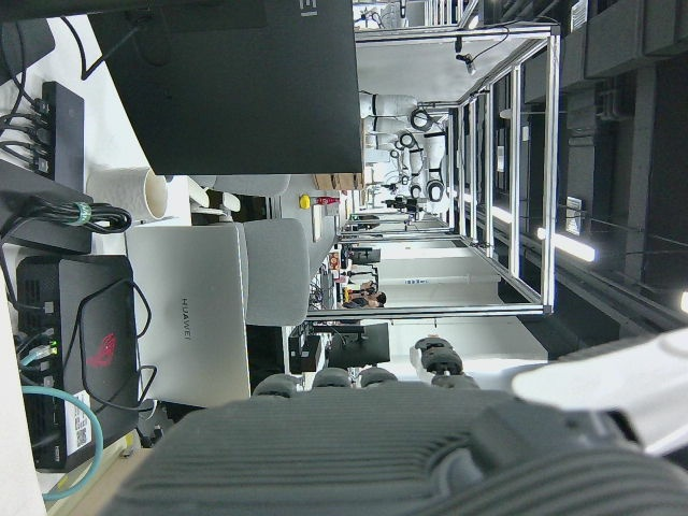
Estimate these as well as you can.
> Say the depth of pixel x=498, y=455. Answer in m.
Looking through the camera, pixel x=498, y=455 is about 0.07 m away.
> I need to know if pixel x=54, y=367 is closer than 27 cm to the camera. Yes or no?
No.
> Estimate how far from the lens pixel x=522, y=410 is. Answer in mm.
From the viewpoint of this photo, pixel x=522, y=410 is 81 mm away.
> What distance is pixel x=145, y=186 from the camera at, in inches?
In this image, the depth of pixel x=145, y=186 is roughly 30 in.
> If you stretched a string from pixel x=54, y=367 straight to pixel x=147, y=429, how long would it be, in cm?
The segment joining pixel x=54, y=367 and pixel x=147, y=429 has a length of 28 cm.
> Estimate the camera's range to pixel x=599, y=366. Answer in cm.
From the viewpoint of this photo, pixel x=599, y=366 is 15 cm away.
